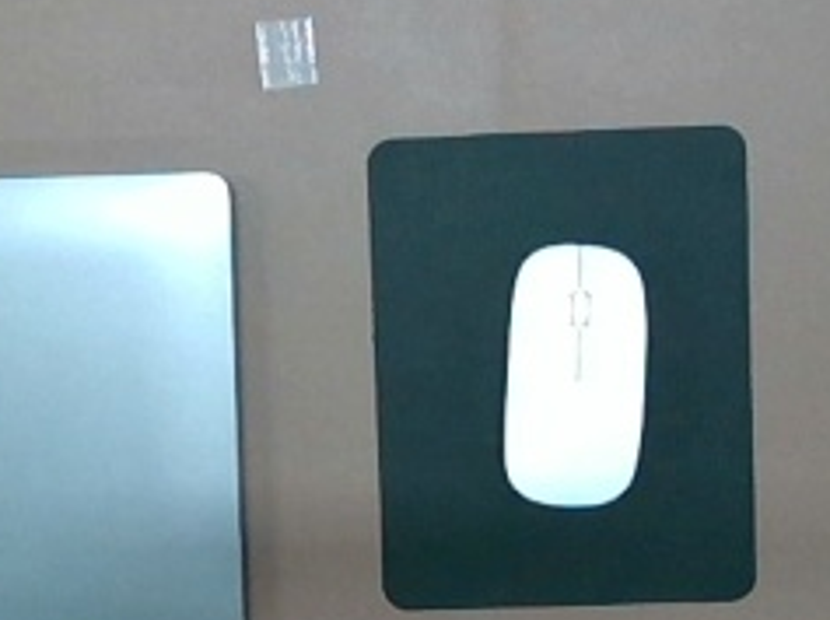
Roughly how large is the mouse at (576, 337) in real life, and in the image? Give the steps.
Physical size ≈ 11.3 cm
Endpoints: (576, 246), (576, 506)
Size in the image = 506 - 246 = 260 px
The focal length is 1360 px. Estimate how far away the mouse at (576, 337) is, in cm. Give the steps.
Depth = focal length * physical size / size in the image = 1360 * 11.3 / 260 = 59.1 cm
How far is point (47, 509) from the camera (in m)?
0.60
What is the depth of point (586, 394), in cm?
59.1
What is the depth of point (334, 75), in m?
0.59
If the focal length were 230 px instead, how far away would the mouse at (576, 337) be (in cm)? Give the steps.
Depth = focal length * physical size / size in the image = 230 * 11.3 / 260 = 10.0 cm
